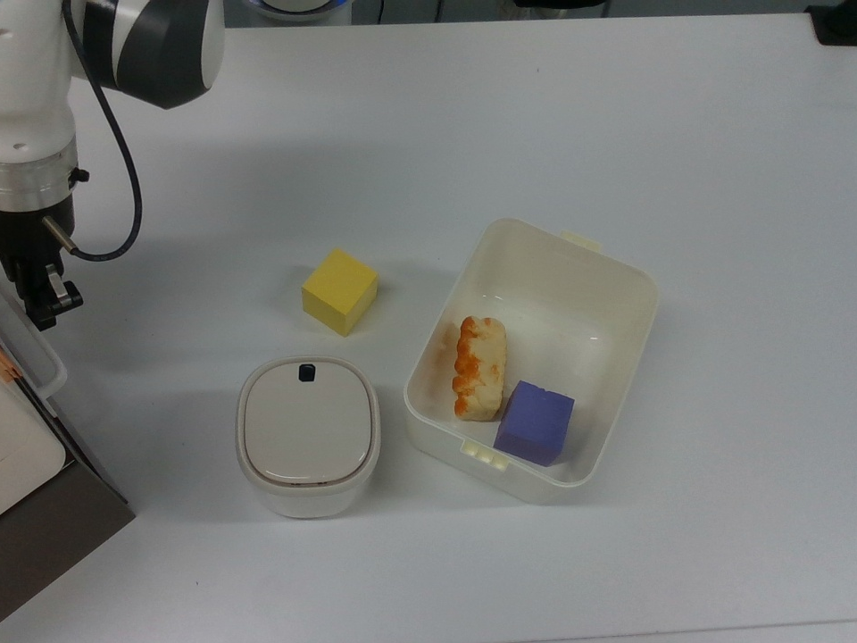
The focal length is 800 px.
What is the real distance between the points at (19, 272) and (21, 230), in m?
0.061
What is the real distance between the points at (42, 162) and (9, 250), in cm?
9.9
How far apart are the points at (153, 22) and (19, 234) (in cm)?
19.5
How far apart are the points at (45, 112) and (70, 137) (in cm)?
4.2
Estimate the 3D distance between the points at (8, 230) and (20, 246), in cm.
1.7
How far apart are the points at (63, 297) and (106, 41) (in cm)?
21.6
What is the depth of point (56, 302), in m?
0.665
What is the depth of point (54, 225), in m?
0.630
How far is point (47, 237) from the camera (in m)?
0.632
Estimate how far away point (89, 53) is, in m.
0.575
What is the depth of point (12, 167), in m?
0.561
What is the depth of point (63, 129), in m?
0.573
